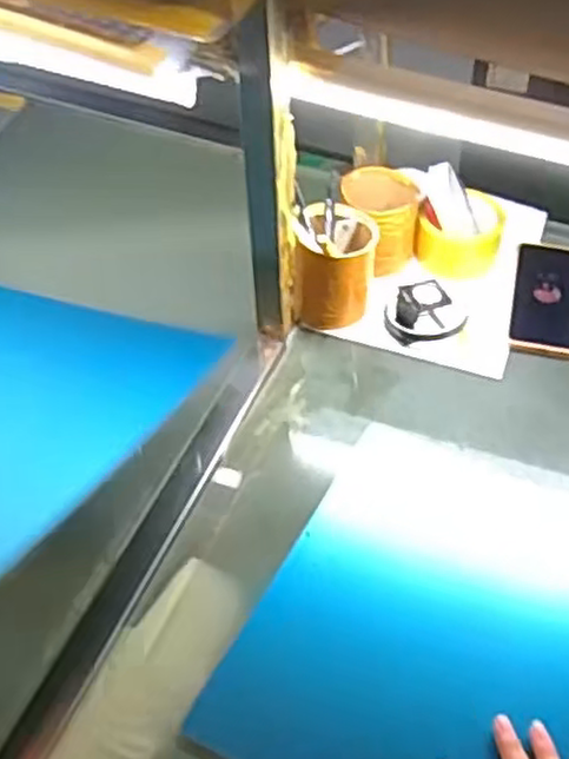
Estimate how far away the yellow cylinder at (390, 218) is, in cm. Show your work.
Edges: (354, 168), (398, 271)
Physical size ≈ 12.4 cm
Size in the image = √((398 - 354)² + (271 - 168)²) = 112 px
Focal length ≈ 820 px
Distance from the camera = focal length · physical size / size in the image = 820 · 12.4 / 112 = 90.8 cm
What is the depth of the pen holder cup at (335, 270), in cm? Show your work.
Edges: (336, 202), (336, 329)
Physical size ≈ 12.9 cm
Size in the image = 329 - 202 = 127 px
Distance from the camera = focal length · physical size / size in the image = 820 · 12.9 / 127 = 83.3 cm
